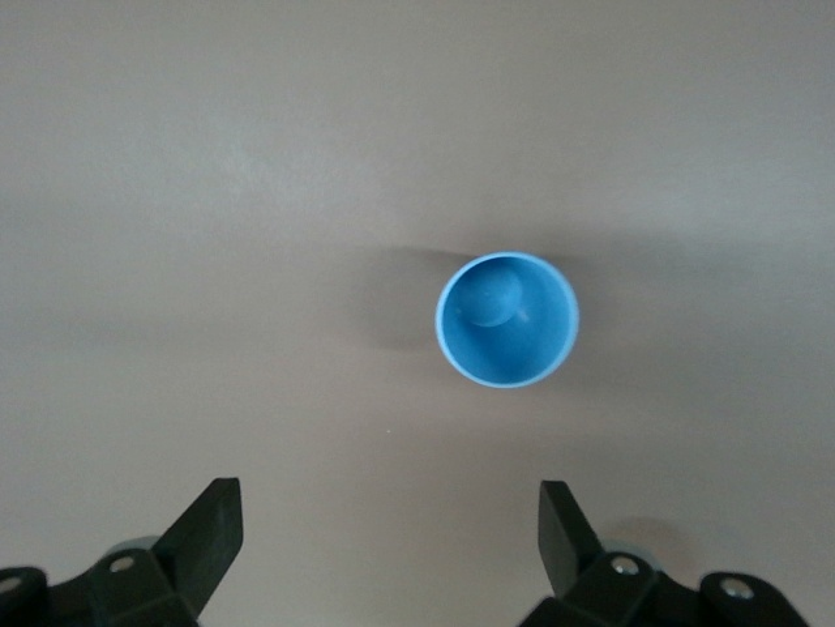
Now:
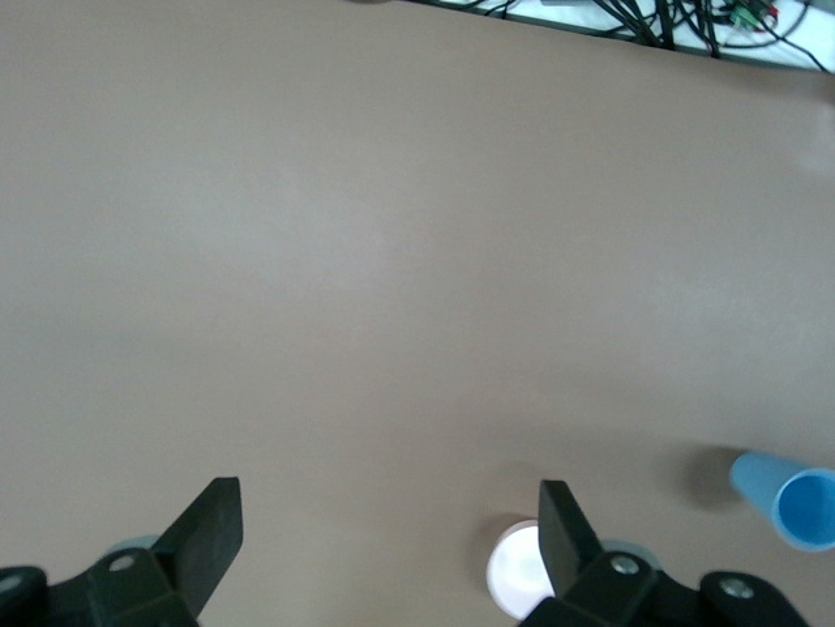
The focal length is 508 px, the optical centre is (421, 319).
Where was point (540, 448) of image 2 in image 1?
[661, 496]
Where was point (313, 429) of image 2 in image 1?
[331, 509]
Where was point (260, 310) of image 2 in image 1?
[220, 352]
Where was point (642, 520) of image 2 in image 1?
[808, 572]
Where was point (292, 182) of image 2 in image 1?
[235, 142]
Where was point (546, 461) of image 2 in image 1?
[669, 512]
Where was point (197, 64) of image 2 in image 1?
out of view
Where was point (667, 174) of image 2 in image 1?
out of view
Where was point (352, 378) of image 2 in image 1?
[378, 434]
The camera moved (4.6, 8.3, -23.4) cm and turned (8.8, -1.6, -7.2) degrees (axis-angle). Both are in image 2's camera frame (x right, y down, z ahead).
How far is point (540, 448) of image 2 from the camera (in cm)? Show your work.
Match in image 1: (661, 496)
Lens distortion: small
Without the rotation = (661, 496) rotated by (-8.8, 1.6, 7.2) degrees = (666, 626)
Parallax in y = 626 - 448 = 178 px
Pixels from centre = 626 - 319 = 307 px
Depth = (focal length * move down - pixels from centre * move ahead) / parallax = (508 * 8.3 - 307 * (-23.4)) / 178 = (4216.4 - (-7183.8)) / 178 = 11400.2 / 178 = 64.0 cm
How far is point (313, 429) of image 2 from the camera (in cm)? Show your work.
Match in image 1: (331, 509)
Lens distortion: small
Without the rotation = (331, 509) rotated by (-8.8, 1.6, 7.2) degrees = (310, 589)
Parallax in y = 589 - 429 = 160 px
Pixels from centre = 589 - 319 = 270 px
Depth = (focal length * move down - pixels from centre * move ahead) / parallax = (508 * 8.3 - 270 * (-23.4)) / 160 = (4216.4 - (-6318)) / 160 = 10534.4 / 160 = 65.8 cm
